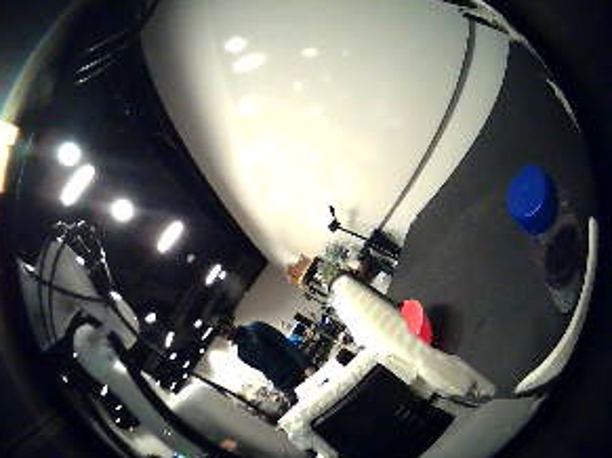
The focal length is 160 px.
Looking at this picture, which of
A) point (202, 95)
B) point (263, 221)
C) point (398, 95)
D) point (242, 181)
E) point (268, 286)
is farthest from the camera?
point (268, 286)

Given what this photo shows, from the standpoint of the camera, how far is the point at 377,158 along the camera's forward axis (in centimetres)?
79.9

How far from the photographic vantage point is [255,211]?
257.1 centimetres

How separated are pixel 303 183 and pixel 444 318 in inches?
50.28

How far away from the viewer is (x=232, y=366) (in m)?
4.291

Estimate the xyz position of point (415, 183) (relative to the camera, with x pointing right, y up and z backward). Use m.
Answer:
(0.593, 0.247, -0.769)

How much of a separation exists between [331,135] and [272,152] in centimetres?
57.6

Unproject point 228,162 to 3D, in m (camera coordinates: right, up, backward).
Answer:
(-0.930, 0.792, -1.769)

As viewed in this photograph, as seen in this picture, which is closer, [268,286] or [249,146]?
[249,146]

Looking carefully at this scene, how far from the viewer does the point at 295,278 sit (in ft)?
9.024

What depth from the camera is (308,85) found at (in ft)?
2.119

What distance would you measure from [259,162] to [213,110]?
66.6cm

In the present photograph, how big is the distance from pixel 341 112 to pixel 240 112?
2.619ft

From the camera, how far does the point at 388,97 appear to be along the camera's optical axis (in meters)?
0.518

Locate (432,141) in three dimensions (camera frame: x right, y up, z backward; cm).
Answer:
(56.4, 39.4, -55.8)

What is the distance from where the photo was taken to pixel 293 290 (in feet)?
20.480

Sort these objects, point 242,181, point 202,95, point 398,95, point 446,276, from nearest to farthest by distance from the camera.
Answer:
1. point 446,276
2. point 398,95
3. point 202,95
4. point 242,181

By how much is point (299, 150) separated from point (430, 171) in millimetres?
813

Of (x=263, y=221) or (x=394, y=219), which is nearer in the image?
(x=394, y=219)

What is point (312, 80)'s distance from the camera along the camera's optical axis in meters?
0.617

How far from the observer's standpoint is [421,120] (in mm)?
512

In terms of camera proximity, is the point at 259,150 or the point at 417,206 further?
the point at 259,150

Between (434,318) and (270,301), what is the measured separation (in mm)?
6587
